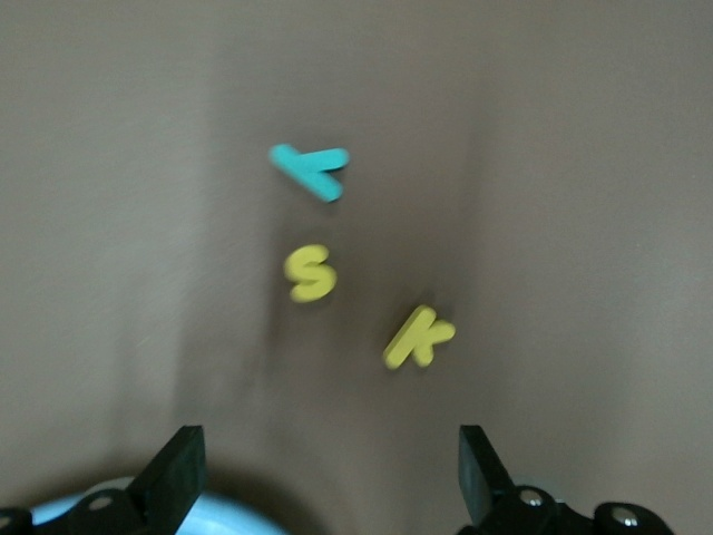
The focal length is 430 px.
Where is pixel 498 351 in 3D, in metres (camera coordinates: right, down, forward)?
(0.073, 0.042, 0.227)

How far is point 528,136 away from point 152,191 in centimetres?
18.3

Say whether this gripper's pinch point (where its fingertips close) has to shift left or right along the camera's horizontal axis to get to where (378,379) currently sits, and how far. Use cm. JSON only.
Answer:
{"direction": "right", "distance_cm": 1.9}

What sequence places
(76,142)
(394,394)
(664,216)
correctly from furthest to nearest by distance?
(664,216)
(394,394)
(76,142)

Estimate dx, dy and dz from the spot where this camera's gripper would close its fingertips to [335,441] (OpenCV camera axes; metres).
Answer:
(-0.002, 0.022, 0.051)

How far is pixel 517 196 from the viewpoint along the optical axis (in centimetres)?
22.1

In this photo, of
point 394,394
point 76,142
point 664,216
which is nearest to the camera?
point 76,142

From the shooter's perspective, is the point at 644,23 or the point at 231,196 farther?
the point at 644,23

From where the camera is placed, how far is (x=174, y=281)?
7.62 inches

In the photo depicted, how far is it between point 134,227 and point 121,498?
119 mm

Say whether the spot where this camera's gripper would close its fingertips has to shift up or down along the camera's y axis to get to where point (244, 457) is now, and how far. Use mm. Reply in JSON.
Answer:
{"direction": "down", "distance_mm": 27}

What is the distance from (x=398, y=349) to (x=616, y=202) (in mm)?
144

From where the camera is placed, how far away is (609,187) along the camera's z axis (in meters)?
0.231

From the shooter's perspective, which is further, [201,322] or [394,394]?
[394,394]

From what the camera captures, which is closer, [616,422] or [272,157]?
[272,157]

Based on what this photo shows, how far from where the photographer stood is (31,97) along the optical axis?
17.6cm

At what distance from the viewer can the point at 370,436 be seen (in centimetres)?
21.8

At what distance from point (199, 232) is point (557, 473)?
0.756 feet

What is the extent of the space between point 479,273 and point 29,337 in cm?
20.9

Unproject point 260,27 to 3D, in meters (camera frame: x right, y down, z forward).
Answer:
(-0.044, -0.109, 0.190)

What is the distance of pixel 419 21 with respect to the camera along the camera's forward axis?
0.203 m

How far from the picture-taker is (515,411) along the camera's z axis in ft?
0.763

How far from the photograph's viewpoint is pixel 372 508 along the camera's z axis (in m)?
0.222

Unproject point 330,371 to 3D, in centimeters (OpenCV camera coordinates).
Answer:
(-1.4, 4.8, 21.1)

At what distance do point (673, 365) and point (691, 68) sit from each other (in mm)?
166

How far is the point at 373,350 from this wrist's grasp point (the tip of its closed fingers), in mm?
58

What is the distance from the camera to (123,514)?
0.099 m
